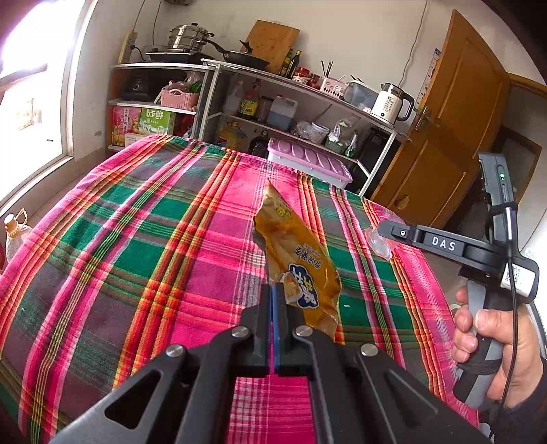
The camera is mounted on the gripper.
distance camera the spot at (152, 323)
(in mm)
The camera is 122 millimeters from the spot at (152, 323).
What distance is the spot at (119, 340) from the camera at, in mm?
Approximately 101 millimeters.
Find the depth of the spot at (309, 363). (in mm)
64 millimeters.
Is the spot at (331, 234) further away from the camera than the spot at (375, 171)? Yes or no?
No.
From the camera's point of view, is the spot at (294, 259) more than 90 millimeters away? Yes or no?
Yes.
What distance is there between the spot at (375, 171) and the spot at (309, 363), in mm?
It's about 1235 millimeters.
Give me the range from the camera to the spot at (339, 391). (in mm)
46 millimeters.
